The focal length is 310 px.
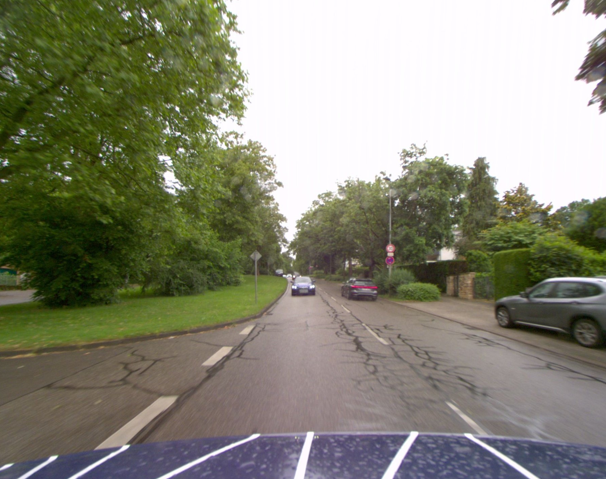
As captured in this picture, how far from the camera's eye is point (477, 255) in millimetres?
22239

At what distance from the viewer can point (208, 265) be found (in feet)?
84.6

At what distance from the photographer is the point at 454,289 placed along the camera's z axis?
67.0 feet

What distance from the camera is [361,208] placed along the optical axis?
23.2 meters

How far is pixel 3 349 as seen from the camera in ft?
22.7

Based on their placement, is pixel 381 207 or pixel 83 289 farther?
pixel 381 207

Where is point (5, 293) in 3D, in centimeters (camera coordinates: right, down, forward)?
(-2681, 498, 2813)

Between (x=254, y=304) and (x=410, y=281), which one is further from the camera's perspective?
(x=410, y=281)

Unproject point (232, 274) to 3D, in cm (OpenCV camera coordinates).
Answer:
(-646, 331, 2853)

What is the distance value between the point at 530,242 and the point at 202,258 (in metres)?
23.3

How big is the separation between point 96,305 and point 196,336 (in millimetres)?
10778

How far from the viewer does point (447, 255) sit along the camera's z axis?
4651cm

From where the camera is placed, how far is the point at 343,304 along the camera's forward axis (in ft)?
53.6

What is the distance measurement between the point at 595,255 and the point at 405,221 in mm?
10542

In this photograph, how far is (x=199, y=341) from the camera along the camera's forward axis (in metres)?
7.90

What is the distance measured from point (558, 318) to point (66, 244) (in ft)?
57.0

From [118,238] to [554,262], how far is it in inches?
735

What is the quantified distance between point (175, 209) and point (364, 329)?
9547mm

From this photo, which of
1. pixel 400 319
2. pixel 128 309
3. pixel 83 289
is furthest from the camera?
pixel 83 289

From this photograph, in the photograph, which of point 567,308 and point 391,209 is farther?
point 391,209

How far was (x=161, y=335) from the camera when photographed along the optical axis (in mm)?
7923

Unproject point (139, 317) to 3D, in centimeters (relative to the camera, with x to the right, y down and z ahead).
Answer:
(-608, 293, 1135)

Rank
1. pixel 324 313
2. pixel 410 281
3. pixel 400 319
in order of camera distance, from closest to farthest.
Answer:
pixel 400 319, pixel 324 313, pixel 410 281
